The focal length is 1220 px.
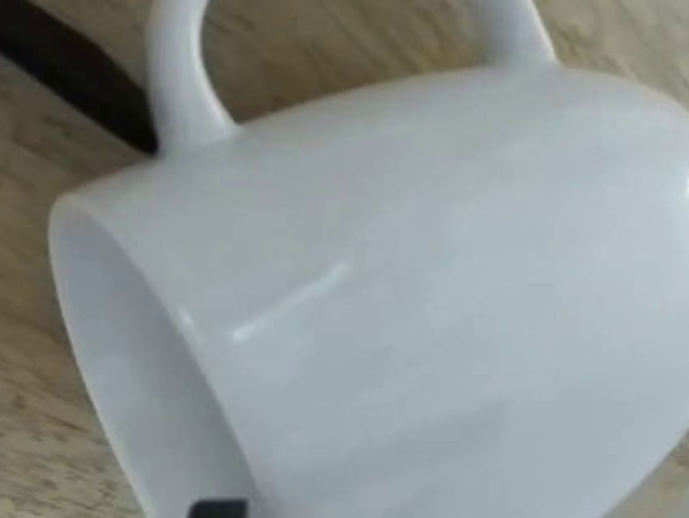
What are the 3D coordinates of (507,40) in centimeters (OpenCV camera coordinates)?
(2.9, -3.8, 22.4)

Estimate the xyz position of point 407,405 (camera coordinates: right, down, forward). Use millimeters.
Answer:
(9, 21, 172)

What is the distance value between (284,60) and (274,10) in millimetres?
10

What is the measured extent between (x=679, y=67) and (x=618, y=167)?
95 millimetres

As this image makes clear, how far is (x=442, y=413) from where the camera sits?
174mm

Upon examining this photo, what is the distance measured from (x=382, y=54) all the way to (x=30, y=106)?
6.9 centimetres

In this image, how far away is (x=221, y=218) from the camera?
17.7 centimetres

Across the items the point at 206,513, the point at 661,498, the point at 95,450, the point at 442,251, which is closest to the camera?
the point at 206,513

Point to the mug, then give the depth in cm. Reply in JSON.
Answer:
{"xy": [441, 289], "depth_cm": 17.6}

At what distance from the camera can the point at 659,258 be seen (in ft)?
0.627

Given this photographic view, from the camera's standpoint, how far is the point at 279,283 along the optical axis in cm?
17.1

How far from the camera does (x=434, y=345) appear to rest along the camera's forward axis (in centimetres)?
17.4

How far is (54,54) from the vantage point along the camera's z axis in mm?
206

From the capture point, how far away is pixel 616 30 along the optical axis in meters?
0.265

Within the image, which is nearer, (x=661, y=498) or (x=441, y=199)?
(x=441, y=199)

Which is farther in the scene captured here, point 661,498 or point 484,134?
point 661,498

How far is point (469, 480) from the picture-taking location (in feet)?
0.584
